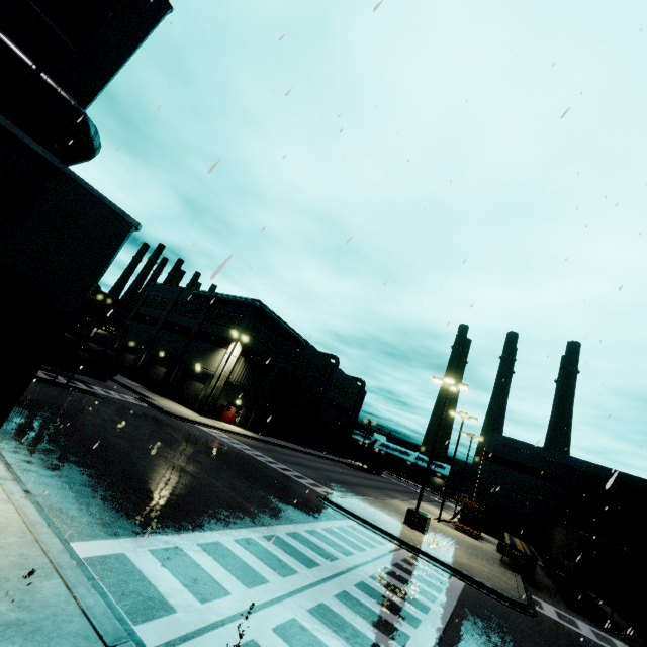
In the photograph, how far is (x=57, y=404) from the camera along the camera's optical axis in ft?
52.5

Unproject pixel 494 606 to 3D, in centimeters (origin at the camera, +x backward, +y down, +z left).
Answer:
(-1290, 1127, -683)

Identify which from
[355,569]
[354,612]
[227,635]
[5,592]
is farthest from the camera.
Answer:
[355,569]

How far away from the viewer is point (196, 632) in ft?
17.2

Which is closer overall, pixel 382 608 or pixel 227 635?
pixel 227 635

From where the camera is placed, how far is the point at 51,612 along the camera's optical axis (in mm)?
4195

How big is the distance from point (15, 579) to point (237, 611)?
367 cm

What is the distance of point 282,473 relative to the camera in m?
22.8

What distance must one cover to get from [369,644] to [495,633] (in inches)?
250

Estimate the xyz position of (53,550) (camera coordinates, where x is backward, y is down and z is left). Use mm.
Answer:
(-5297, 3716, 4428)

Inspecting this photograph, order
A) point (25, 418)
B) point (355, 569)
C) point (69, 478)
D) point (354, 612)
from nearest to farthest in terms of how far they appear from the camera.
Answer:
point (354, 612) → point (69, 478) → point (355, 569) → point (25, 418)

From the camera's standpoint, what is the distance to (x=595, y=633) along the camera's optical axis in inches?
592

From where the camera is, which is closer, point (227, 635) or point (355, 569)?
point (227, 635)

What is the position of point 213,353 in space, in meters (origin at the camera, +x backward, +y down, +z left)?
(-39.62, 3.65, 13.44)

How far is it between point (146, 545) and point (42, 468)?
4.09 m

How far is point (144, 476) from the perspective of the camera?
11.2 metres

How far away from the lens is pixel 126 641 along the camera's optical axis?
4.21m

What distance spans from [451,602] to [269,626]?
861 cm

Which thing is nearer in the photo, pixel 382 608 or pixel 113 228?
pixel 113 228

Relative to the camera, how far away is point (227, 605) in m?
6.25

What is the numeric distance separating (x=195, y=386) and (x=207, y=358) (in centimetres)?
361

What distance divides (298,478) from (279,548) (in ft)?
46.7

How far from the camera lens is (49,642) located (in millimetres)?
3793
